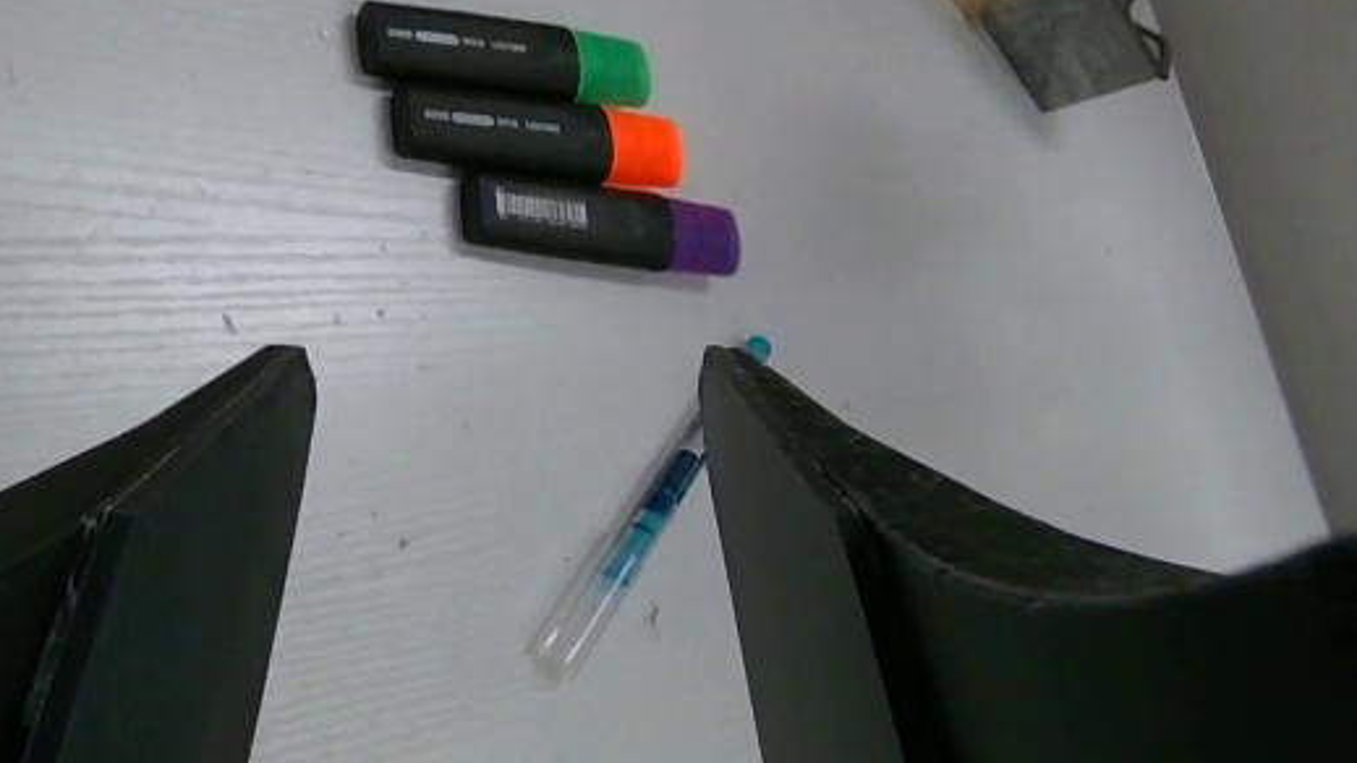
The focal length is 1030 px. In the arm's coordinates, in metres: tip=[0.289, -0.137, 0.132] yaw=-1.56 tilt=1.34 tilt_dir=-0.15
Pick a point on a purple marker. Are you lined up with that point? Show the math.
Purple marker: pixel (597, 223)
Spot straight below the gripper: (221, 495)
Offset right in the picture ≈ 0.103 m
Offset up in the picture ≈ 0.093 m
Picture right, in the arm's axes = (cos(yaw), sin(yaw)) = (cos(-1.56), sin(-1.56)) = (0.011, -1.000)
Picture up, in the arm's axes = (-sin(yaw), cos(yaw)) = (1.000, 0.011)
Move = offset right · picture right + offset up · picture up = 0.103 · (0.011, -1.000) + 0.093 · (1.000, 0.011) = (0.094, -0.102) m
New position = tip + move = (0.289, -0.137) + (0.094, -0.102) = (0.383, -0.239) m
Length of the move = √(0.094² + (-0.102)²) = 0.139 m
Lined up (within 0.02 m)? 0.139 ≥ 0.02, so no
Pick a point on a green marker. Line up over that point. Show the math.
Green marker: pixel (498, 50)
Spot straight below the gripper: (221, 495)
Offset right in the picture ≈ 0.064 m
Offset up in the picture ≈ 0.141 m
Picture right, in the arm's axes = (cos(yaw), sin(yaw)) = (cos(-1.56), sin(-1.56)) = (0.011, -1.000)
Picture up, in the arm's axes = (-sin(yaw), cos(yaw)) = (1.000, 0.011)
Move = offset right · picture right + offset up · picture up = 0.064 · (0.011, -1.000) + 0.141 · (1.000, 0.011) = (0.142, -0.062) m
New position = tip + move = (0.289, -0.137) + (0.142, -0.062) = (0.431, -0.199) m
Length of the move = √(0.142² + (-0.062)²) = 0.155 m
Lined up to begin with (within 0.02 m)? 0.155 ≥ 0.02, so no
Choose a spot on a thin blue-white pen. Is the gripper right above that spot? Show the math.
Thin blue-white pen: pixel (636, 523)
Spot straight below the gripper: (221, 495)
Offset right in the picture ≈ 0.127 m
Offset up in the picture ≈ 0.004 m
Picture right, in the arm's axes = (cos(yaw), sin(yaw)) = (cos(-1.56), sin(-1.56)) = (0.011, -1.000)
Picture up, in the arm's axes = (-sin(yaw), cos(yaw)) = (1.000, 0.011)
Move = offset right · picture right + offset up · picture up = 0.127 · (0.011, -1.000) + 0.004 · (1.000, 0.011) = (0.005, -0.127) m
New position = tip + move = (0.289, -0.137) + (0.005, -0.127) = (0.294, -0.264) m
Length of the move = √(0.005² + (-0.127)²) = 0.127 m
Lined up (within 0.02 m)? 0.127 ≥ 0.02, so no
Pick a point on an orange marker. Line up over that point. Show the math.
Orange marker: pixel (532, 137)
Spot straight below the gripper: (221, 495)
Offset right in the picture ≈ 0.077 m
Offset up in the picture ≈ 0.115 m
Picture right, in the arm's axes = (cos(yaw), sin(yaw)) = (cos(-1.56), sin(-1.56)) = (0.011, -1.000)
Picture up, in the arm's axes = (-sin(yaw), cos(yaw)) = (1.000, 0.011)
Move = offset right · picture right + offset up · picture up = 0.077 · (0.011, -1.000) + 0.115 · (1.000, 0.011) = (0.116, -0.076) m
New position = tip + move = (0.289, -0.137) + (0.116, -0.076) = (0.405, -0.213) m
Length of the move = √(0.116² + (-0.076)²) = 0.139 m
Lined up to begin with (within 0.02 m)? 0.139 ≥ 0.02, so no
